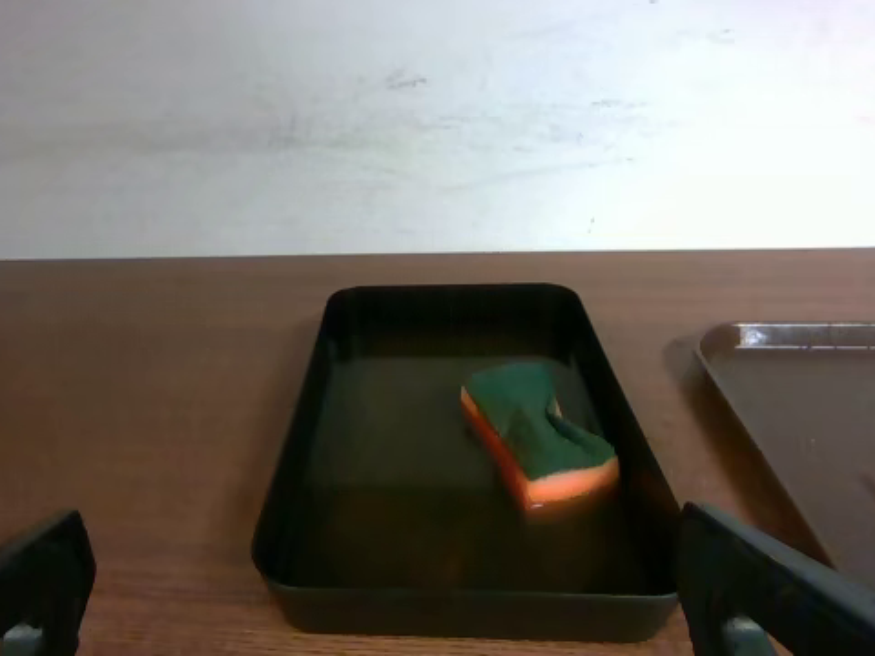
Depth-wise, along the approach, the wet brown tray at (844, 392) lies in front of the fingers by 258mm.
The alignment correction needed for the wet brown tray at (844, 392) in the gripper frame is 303mm to the right and 135mm down.
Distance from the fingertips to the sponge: 232mm.
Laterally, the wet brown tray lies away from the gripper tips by 303mm to the right.
